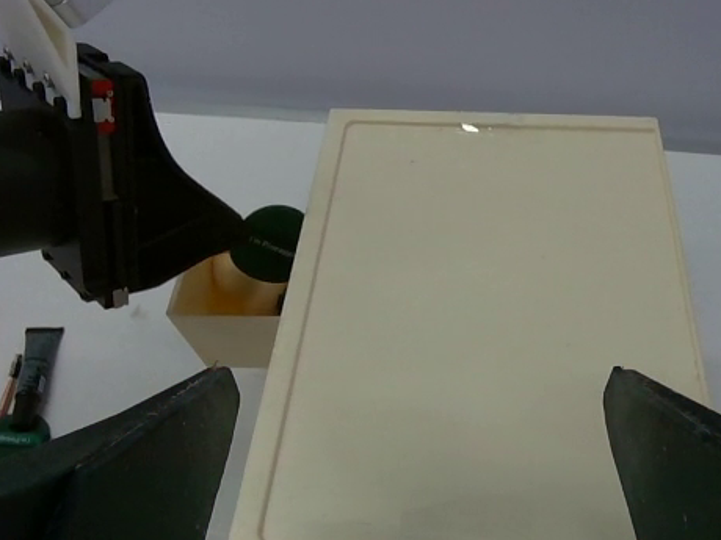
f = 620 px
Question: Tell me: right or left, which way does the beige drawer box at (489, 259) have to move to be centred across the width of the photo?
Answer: left

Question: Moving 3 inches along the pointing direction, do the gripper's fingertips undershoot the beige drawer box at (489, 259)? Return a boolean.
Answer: true

